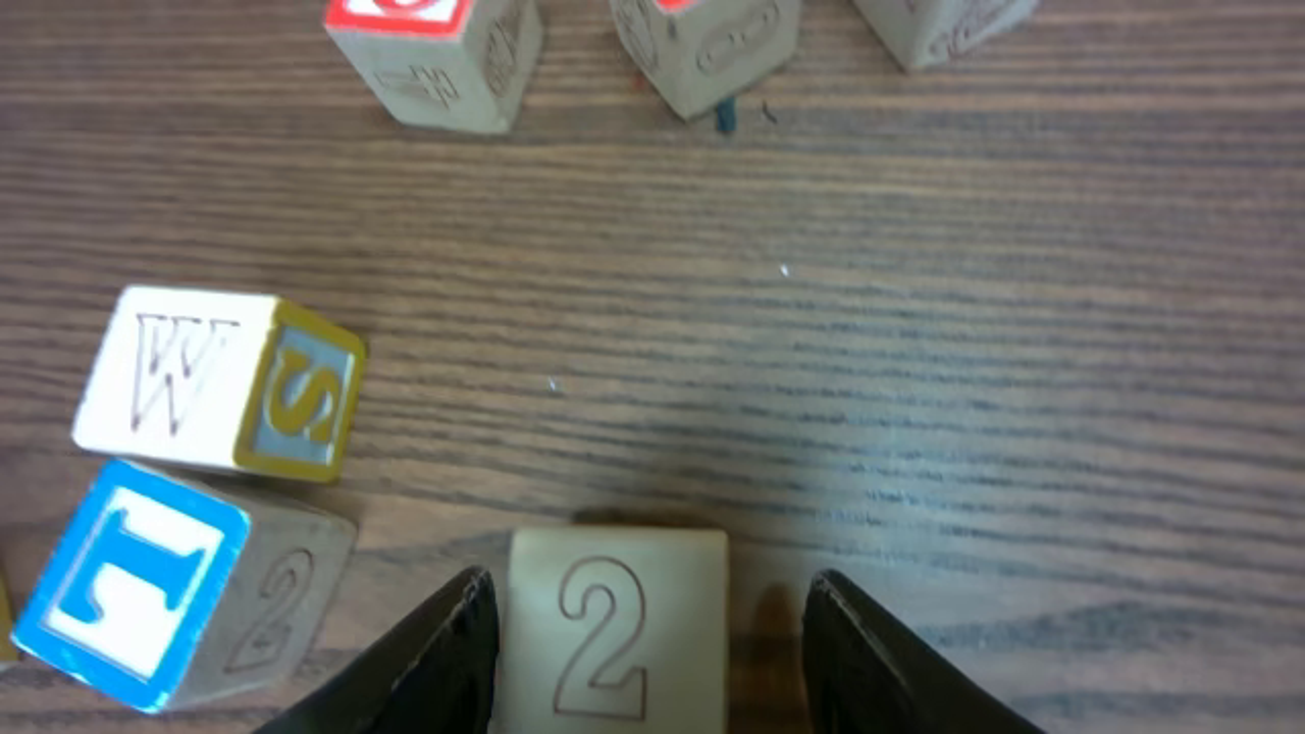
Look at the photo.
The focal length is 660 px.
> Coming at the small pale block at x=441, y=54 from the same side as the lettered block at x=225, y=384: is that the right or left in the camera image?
left
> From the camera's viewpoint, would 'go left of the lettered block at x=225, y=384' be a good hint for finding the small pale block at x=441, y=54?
no
